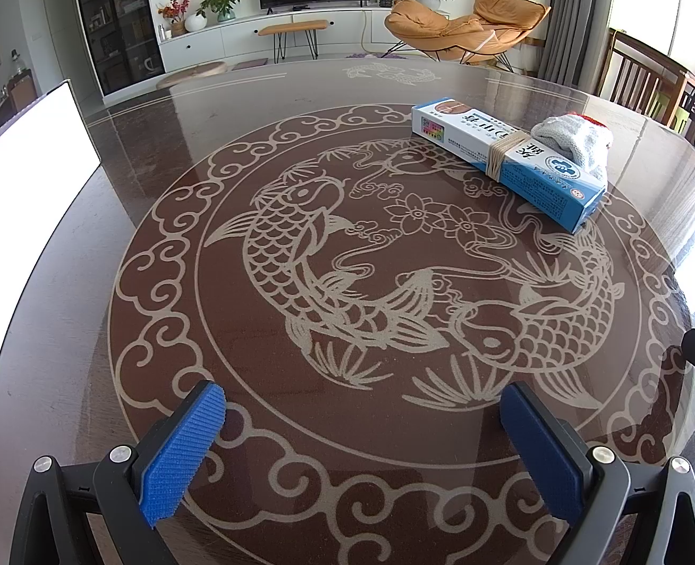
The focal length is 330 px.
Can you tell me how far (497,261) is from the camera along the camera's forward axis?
0.151 m

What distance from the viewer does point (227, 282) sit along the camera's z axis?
0.149m

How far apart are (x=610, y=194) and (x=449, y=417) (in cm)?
22.7

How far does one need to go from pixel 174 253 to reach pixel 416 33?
5.683ft

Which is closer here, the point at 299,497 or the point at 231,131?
the point at 299,497

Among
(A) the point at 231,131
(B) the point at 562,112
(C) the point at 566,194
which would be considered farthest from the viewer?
(B) the point at 562,112

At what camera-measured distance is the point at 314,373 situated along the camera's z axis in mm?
121

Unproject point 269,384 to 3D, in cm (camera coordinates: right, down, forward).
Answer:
(-3.0, 3.9, 11.9)

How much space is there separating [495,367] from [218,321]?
0.119 m

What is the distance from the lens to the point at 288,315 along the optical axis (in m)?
0.137

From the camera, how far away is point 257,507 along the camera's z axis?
0.090 m

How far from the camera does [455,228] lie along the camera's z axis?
16.6 cm

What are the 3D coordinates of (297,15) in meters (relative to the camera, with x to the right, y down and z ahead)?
(-0.414, -2.085, 1.901)

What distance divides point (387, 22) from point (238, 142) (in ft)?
5.675

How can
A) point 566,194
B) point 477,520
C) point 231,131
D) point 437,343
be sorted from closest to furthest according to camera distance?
point 477,520 → point 437,343 → point 566,194 → point 231,131

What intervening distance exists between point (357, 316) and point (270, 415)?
0.054 meters

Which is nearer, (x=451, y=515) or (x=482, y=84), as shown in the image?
(x=451, y=515)

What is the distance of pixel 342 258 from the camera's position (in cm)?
15.5

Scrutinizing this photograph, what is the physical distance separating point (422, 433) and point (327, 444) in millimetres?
34

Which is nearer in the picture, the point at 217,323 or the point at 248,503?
the point at 248,503

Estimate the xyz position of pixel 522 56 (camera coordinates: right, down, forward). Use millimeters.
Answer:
(1373, -1825, 1875)

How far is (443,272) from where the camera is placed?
14.8 centimetres

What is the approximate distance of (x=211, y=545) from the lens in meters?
0.080
